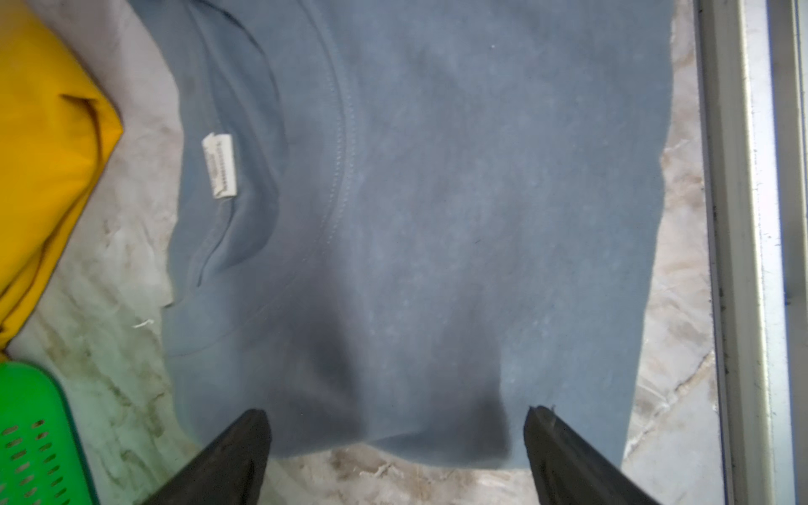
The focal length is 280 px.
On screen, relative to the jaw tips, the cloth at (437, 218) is higher.
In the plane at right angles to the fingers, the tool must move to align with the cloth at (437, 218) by 1.5 centimetres to the right and 5.1 centimetres up.
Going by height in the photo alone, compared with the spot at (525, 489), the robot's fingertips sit higher.
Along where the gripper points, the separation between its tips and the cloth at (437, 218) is 4.4 centimetres.
